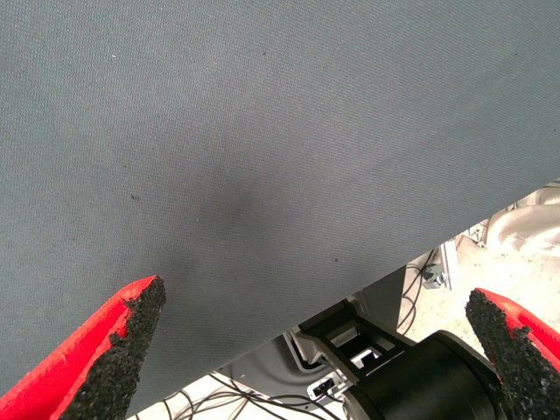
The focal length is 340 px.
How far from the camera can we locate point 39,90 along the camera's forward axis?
4.65 inches

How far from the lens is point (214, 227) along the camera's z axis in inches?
5.82

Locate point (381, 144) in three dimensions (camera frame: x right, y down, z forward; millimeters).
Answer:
(46, -34, 166)

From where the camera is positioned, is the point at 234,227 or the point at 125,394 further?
the point at 234,227

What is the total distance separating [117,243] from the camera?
136 millimetres

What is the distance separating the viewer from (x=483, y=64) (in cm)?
17.6

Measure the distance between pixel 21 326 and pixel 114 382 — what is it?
91 millimetres

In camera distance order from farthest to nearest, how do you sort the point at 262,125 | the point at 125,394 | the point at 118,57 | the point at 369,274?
1. the point at 369,274
2. the point at 262,125
3. the point at 118,57
4. the point at 125,394

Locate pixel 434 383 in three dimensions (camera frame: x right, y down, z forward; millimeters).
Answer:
(180, 206, 408)

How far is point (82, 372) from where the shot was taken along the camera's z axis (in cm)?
6.5

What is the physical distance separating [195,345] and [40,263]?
0.072 m

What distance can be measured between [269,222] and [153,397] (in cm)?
9.7

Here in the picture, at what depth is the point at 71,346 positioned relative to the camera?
0.068m

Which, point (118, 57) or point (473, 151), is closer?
point (118, 57)

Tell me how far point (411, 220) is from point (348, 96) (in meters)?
0.073

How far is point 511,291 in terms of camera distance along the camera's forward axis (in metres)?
1.447

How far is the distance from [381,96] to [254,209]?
8.1 centimetres

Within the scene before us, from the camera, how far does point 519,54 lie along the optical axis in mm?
182

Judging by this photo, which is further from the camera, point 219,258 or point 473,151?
point 473,151

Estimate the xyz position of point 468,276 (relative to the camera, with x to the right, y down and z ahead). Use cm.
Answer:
(72.8, 25.0, 134.8)

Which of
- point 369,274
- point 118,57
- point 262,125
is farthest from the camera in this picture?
point 369,274

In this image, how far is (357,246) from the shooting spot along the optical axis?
174 mm

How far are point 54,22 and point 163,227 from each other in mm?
81
